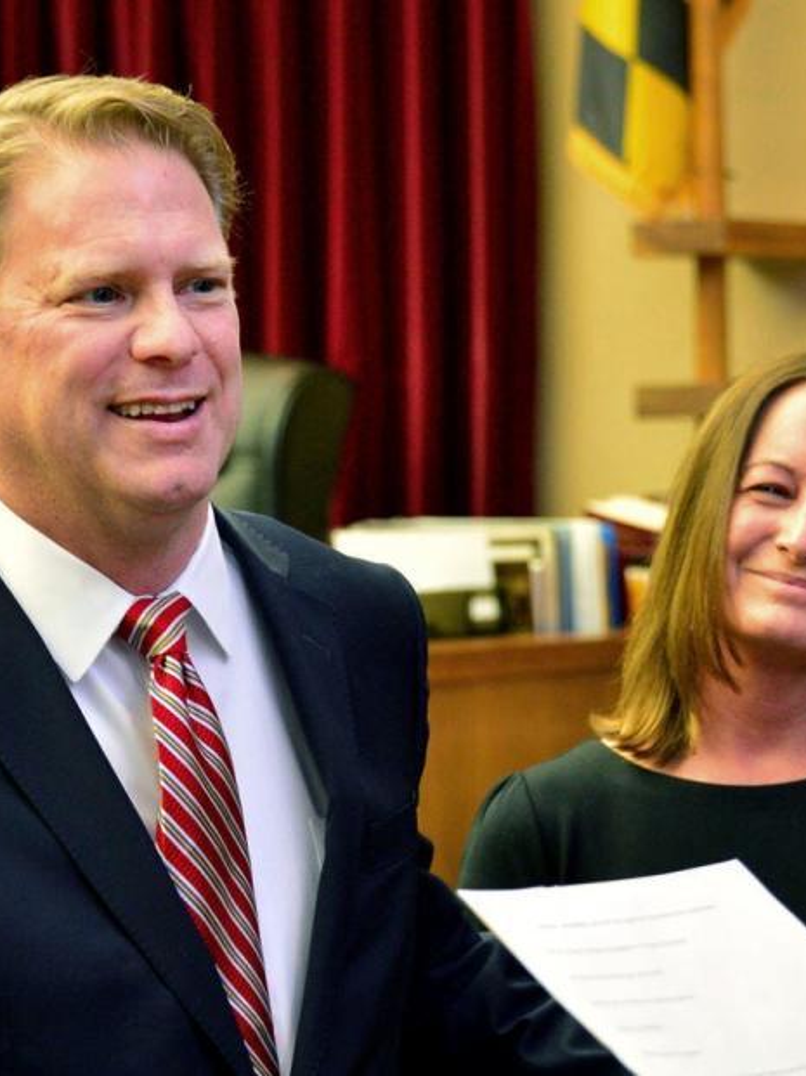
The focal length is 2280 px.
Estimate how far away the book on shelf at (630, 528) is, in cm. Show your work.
Endpoints: (585, 514), (669, 514)
True size ≈ 17.1 cm
Size in pixels = 669 − 585 = 84 px
Distance from the camera = focal length × true size / size in pixels = 2280 × 17.1 / 84 = 464.1 cm
